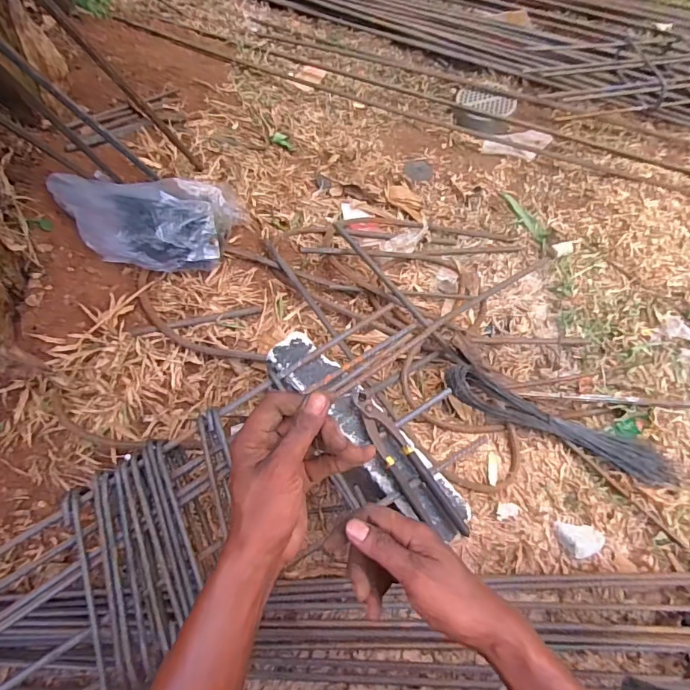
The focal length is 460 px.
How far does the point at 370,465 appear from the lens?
2.044ft

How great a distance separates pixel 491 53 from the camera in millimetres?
1577

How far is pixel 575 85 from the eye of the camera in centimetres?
146.1

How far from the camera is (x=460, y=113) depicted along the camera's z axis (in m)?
1.396

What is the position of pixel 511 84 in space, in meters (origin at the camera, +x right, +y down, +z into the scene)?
(0.533, -0.833, 1.485)

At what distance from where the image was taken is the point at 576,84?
146.2 cm

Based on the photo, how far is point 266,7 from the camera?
1718 millimetres

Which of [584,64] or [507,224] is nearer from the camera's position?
[507,224]

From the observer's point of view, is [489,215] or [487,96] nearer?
[489,215]

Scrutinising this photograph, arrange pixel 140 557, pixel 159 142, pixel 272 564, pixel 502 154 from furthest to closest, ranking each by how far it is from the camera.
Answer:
pixel 502 154, pixel 159 142, pixel 140 557, pixel 272 564

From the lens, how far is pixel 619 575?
2.599ft

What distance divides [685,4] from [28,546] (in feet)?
8.750

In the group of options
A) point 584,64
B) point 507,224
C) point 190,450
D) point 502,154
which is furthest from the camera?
point 584,64

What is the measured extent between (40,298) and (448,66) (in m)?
1.439

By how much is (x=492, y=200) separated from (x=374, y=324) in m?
0.549

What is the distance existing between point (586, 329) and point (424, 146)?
2.259ft

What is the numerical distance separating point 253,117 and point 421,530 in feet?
4.076

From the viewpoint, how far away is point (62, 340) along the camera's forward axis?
0.796 meters

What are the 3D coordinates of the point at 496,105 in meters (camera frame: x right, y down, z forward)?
(0.461, -0.727, 1.409)

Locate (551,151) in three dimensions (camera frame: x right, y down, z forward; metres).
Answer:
(0.598, -0.561, 1.346)

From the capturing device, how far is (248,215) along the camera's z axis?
98.8 cm

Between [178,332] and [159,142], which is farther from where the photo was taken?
[159,142]

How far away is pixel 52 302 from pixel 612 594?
1080 mm
